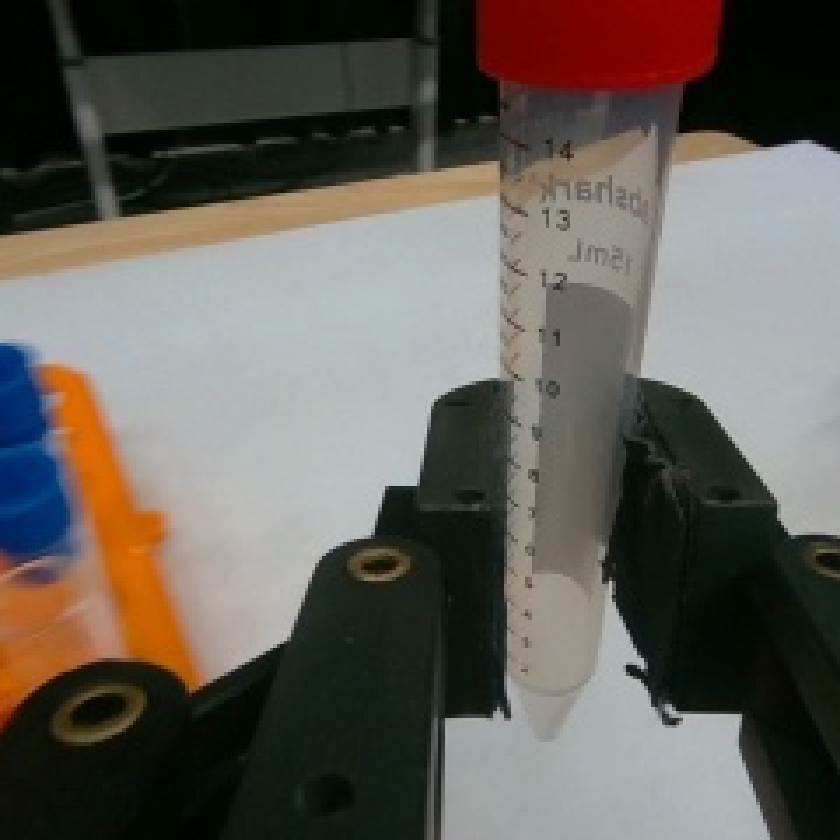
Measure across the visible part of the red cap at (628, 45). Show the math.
Physical size: about 2.0 cm
Edges: (481, 45), (715, 45)
Size in the image = 715 - 481 = 234 px
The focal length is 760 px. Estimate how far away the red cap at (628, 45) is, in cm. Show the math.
Distance = focal length * physical size / size in the image = 760 * 2.0 / 234 = 6.5 cm
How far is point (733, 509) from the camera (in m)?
0.073
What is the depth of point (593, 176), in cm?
6.9
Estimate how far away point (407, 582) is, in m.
0.068
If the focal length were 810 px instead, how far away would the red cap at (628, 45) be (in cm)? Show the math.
Distance = focal length * physical size / size in the image = 810 * 2.0 / 234 = 6.9 cm
